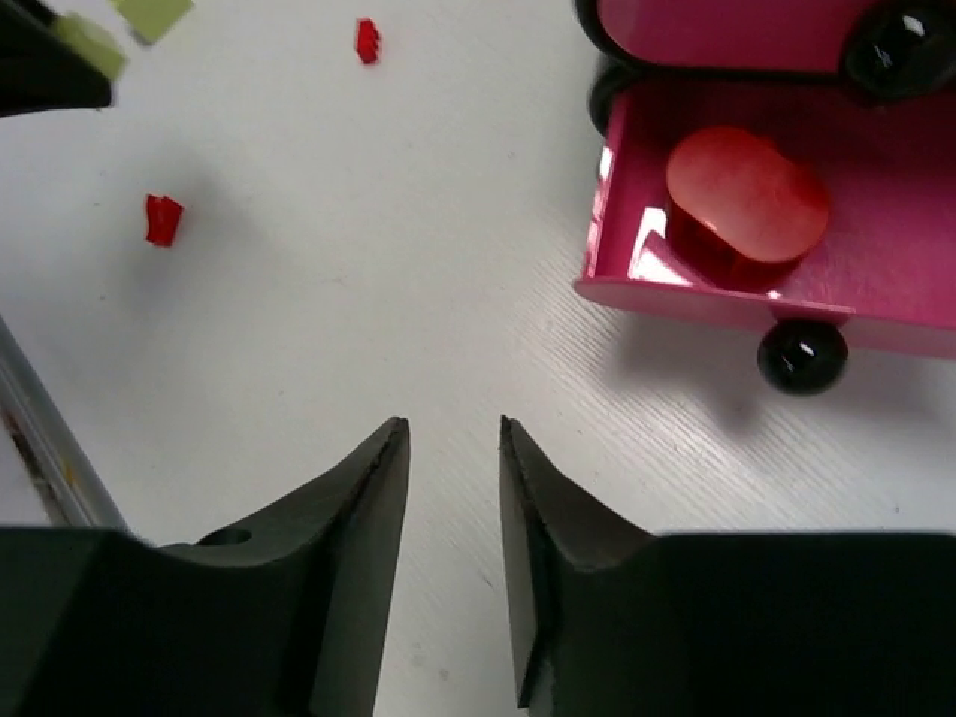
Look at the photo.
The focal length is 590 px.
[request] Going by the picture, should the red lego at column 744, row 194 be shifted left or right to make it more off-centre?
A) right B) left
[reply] A
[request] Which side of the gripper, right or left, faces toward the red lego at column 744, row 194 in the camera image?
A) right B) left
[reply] A
